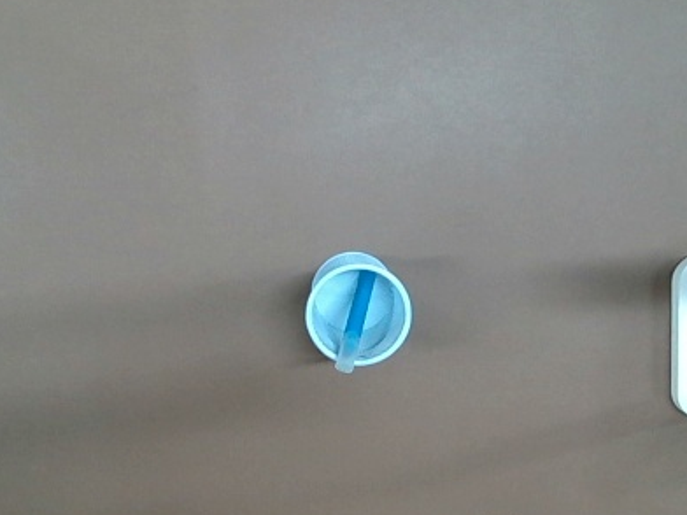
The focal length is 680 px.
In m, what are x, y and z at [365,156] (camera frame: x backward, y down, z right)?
(-0.662, -0.097, 0.021)

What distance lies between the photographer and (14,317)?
67.1 centimetres

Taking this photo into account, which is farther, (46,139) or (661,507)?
(661,507)

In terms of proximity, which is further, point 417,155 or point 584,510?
point 584,510

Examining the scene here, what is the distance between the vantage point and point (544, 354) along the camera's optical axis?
0.689m

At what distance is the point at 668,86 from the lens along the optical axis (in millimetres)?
661

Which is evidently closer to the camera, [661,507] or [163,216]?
[163,216]

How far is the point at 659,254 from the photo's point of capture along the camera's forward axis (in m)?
0.680

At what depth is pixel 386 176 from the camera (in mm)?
664

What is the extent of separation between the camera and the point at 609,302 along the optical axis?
684 millimetres

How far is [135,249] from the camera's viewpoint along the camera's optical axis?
666 mm

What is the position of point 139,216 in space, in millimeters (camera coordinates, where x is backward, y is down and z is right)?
(-663, -40, -200)

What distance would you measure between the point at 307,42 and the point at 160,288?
0.909 feet

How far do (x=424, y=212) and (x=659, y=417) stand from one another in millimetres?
327

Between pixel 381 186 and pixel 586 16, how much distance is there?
250 millimetres

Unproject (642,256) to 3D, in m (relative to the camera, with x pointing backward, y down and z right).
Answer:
(-0.680, -0.001, 0.297)

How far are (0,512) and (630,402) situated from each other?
2.195 feet

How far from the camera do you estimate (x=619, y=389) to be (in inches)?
27.37

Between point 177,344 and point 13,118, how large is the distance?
0.270 metres

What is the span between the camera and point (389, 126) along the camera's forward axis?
2.162ft

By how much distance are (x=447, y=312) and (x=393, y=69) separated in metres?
0.243
